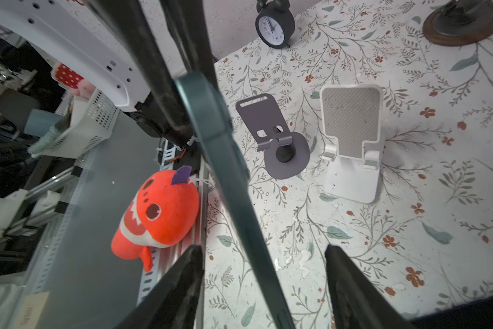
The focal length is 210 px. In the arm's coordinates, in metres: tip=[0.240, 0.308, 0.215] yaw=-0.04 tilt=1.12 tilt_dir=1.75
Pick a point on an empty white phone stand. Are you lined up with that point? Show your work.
Empty white phone stand: at (351, 140)
Spot straight below the gripper: (332, 277)
Gap right in the image ≈ 0.058 m
Gap up in the image ≈ 0.130 m
Image right, in the arm's axes = (cos(yaw), sin(yaw)) = (cos(-0.04), sin(-0.04)) = (0.999, -0.040)
Image up, in the arm's axes = (-sin(yaw), cos(yaw)) = (0.040, 0.999)
Move = gap right * image right + gap up * image up = 0.058 * (0.999, -0.040) + 0.130 * (0.040, 0.999) = (0.063, 0.128) m
New position = tip + move = (0.240, 0.308) + (0.063, 0.128) = (0.303, 0.436) m
Length of the move = sqrt(0.063^2 + 0.128^2) = 0.143 m
Lined up (within 0.02 m)? 0.143 >= 0.02, so no
